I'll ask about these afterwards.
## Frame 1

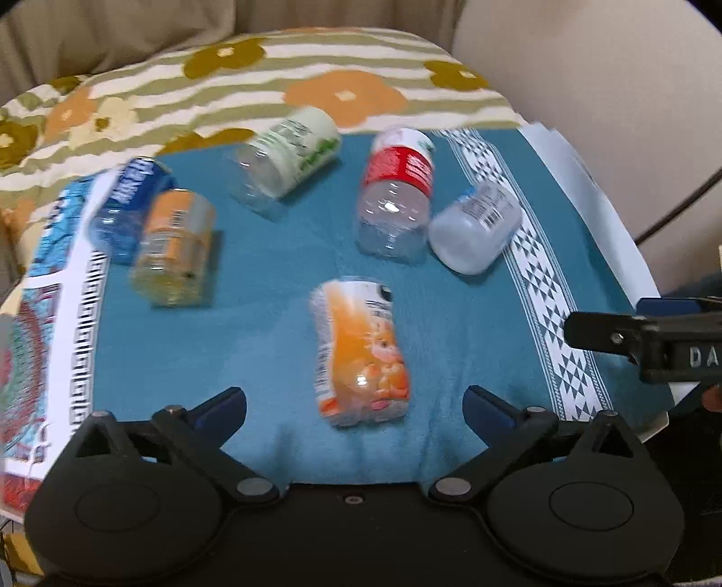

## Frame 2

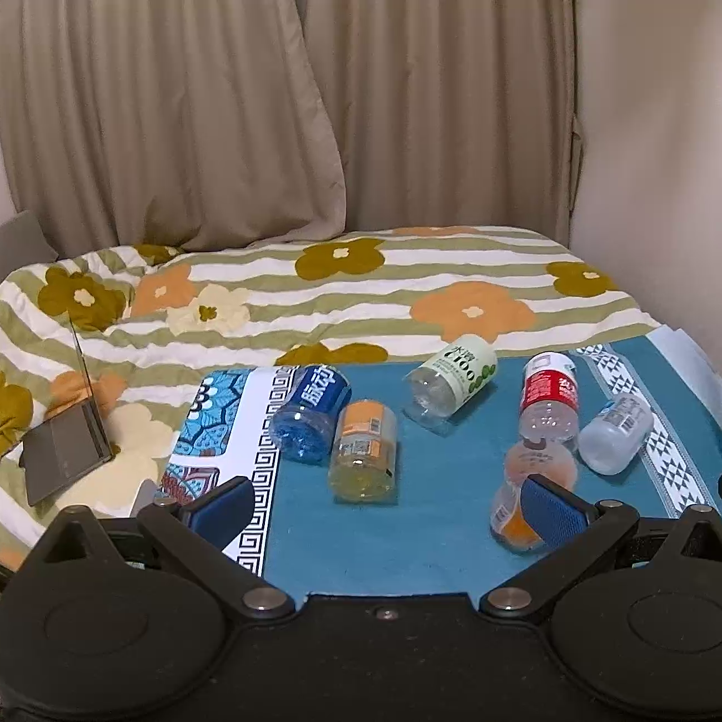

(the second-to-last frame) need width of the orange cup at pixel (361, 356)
4.8 centimetres
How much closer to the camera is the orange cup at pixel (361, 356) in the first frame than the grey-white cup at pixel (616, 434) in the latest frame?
15.1 centimetres
